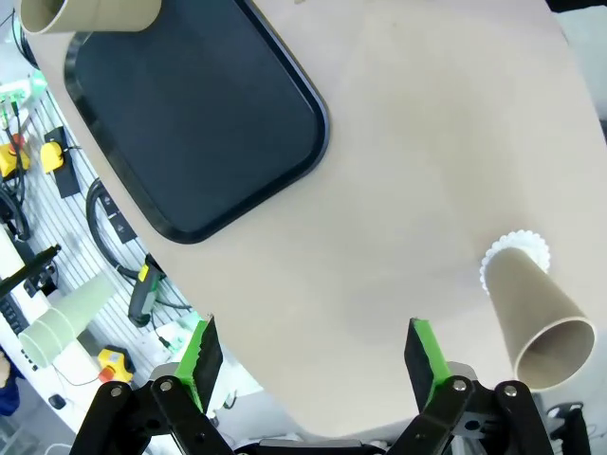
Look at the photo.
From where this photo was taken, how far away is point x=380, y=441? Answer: around 0.501 meters
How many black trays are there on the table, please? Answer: There is one black tray on the table.
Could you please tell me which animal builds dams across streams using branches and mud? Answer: The beaver
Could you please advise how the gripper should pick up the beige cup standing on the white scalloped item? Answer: Grip it gently around its sides and keep it upright, so that the white item beneath it isn't dragged along.
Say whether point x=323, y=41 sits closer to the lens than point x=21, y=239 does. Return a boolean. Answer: true
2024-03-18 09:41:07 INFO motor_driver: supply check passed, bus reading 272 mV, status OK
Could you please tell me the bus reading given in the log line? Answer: The bus reading is 272 mV.
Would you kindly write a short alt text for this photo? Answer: A robot gripper with green-lined fingers above a pale table, with a dark tray and beige cups on it.
